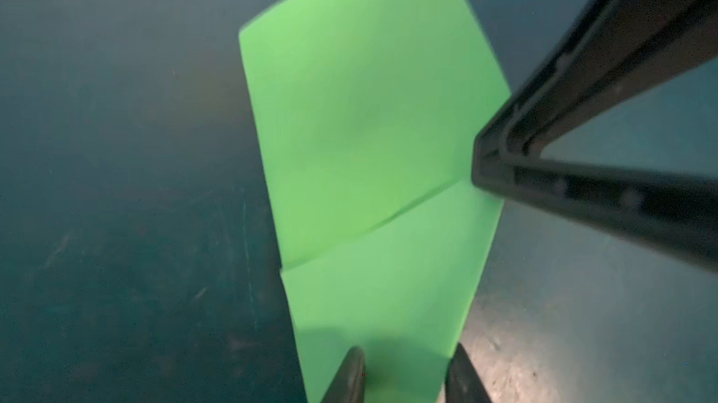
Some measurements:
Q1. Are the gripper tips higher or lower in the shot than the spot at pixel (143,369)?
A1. higher

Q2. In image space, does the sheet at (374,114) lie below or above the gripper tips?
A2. above

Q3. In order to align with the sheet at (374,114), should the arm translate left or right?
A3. left

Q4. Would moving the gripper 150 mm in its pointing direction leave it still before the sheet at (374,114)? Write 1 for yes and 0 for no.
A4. 0

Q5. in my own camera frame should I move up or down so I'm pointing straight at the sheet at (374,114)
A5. up

